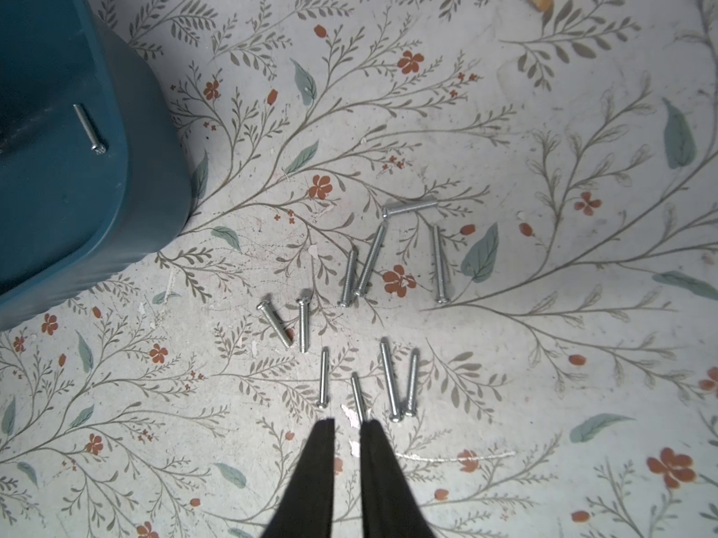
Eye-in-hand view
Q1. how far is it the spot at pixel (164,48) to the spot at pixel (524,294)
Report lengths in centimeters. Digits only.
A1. 30.1

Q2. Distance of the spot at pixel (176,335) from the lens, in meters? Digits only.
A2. 0.217

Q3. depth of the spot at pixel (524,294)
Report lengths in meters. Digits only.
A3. 0.177

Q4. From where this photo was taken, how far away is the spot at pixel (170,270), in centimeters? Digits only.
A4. 21.9

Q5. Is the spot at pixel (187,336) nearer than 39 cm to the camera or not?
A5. Yes

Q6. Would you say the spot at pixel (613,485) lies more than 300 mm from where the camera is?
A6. No

